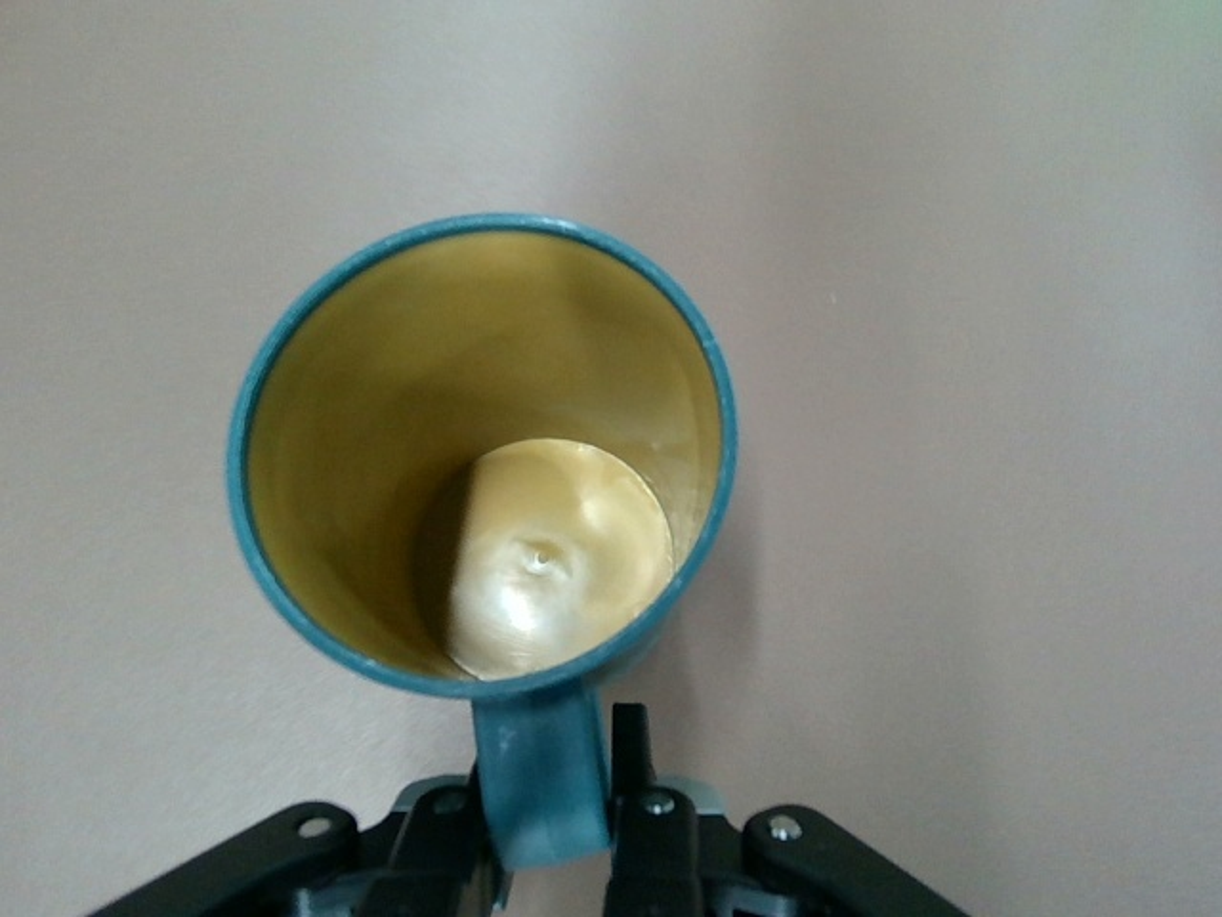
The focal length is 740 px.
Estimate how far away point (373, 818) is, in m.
0.190
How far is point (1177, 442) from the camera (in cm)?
26.3
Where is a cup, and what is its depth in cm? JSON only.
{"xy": [482, 434], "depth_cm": 19.8}
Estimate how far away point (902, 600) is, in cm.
22.9
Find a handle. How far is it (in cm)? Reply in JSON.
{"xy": [541, 746], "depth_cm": 12.4}
